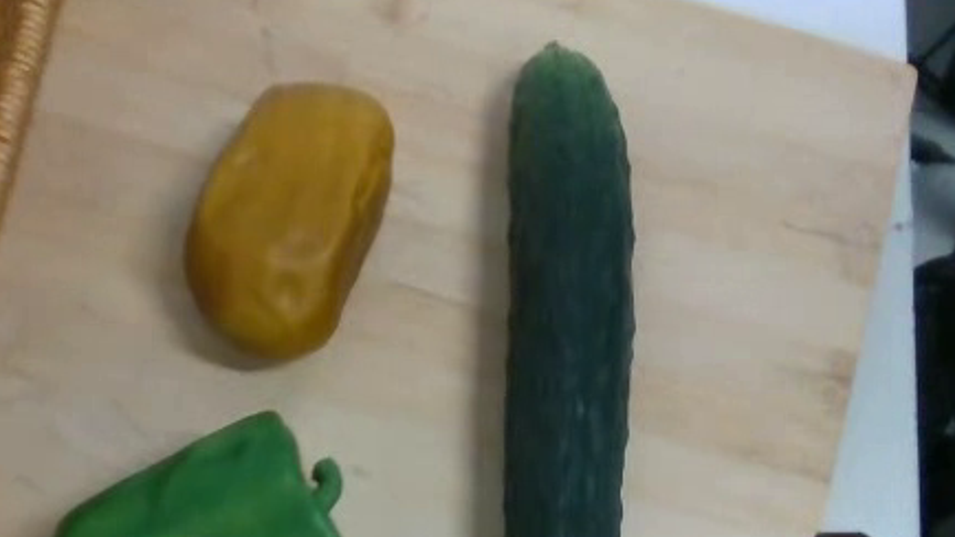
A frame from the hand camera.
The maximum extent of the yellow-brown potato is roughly 8 centimeters.
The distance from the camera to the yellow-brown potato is 40 centimeters.
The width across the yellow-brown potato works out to 5 centimeters.
